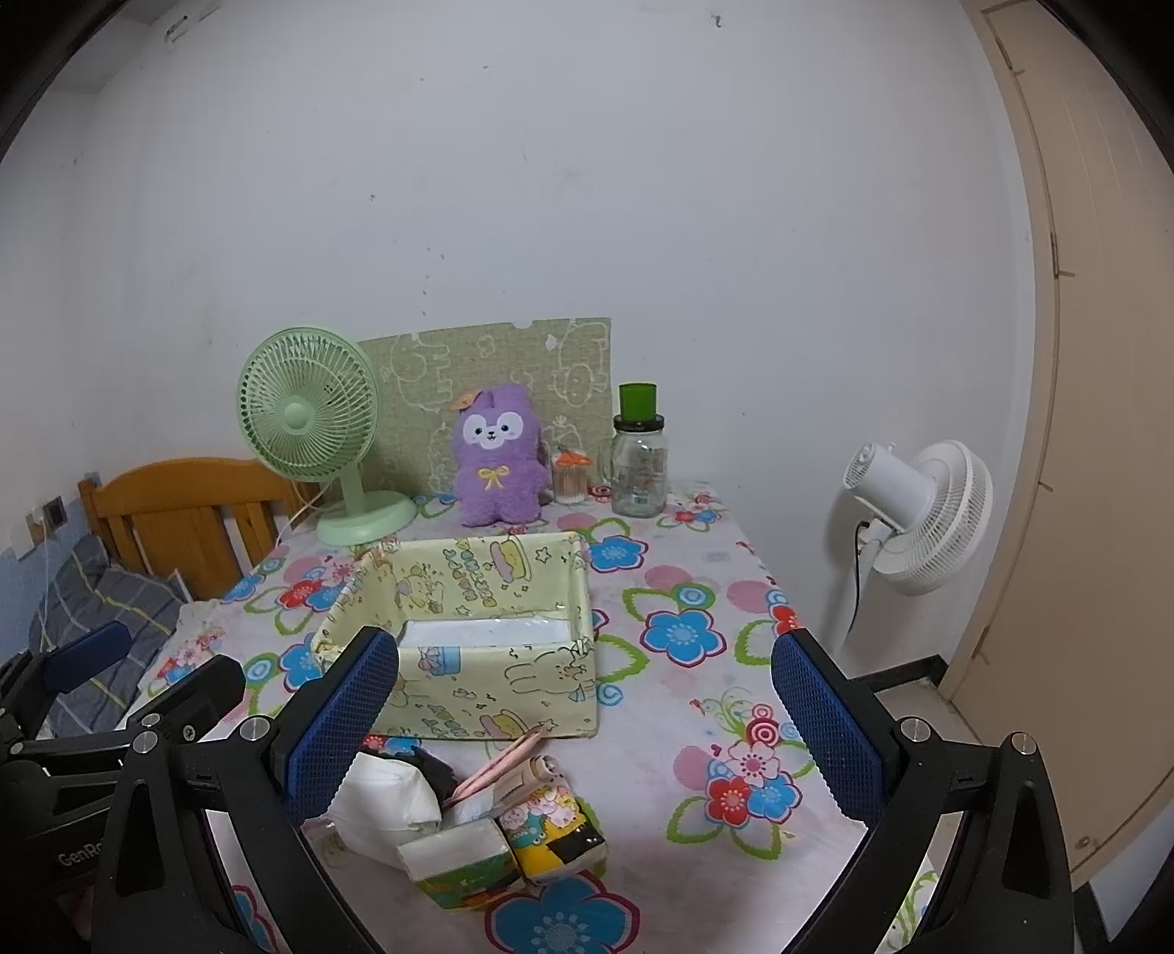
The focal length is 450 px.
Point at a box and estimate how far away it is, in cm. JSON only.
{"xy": [527, 581], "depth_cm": 40.8}
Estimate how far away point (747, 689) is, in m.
0.334
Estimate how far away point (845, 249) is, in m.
0.618
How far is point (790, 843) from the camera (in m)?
0.201
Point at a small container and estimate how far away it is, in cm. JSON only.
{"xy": [637, 445], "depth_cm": 61.1}
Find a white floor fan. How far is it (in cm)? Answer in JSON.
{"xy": [931, 505], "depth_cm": 58.5}
